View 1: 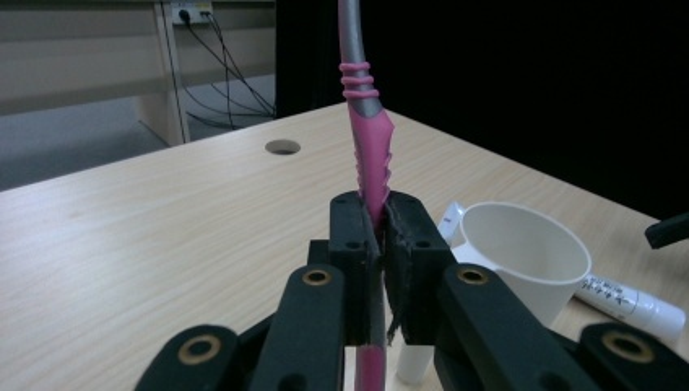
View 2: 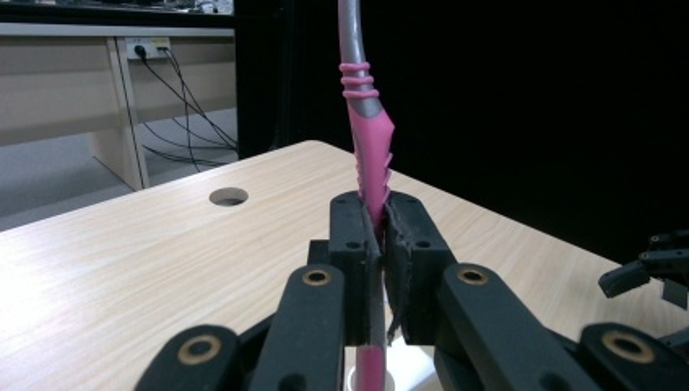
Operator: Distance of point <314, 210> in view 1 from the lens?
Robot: 15.0 in.
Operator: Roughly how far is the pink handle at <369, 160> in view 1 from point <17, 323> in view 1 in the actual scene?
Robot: 11.4 in.
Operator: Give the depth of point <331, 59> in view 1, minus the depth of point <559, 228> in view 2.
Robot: 24.5 in.
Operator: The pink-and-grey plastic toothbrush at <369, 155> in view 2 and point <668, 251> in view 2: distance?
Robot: 14.6 in.
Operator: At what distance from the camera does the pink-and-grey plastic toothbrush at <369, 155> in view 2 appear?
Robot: 3.7 in.
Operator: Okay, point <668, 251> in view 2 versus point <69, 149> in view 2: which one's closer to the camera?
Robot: Point <668, 251> in view 2.
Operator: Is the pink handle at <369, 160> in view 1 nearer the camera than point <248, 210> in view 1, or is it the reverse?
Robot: The pink handle at <369, 160> in view 1.
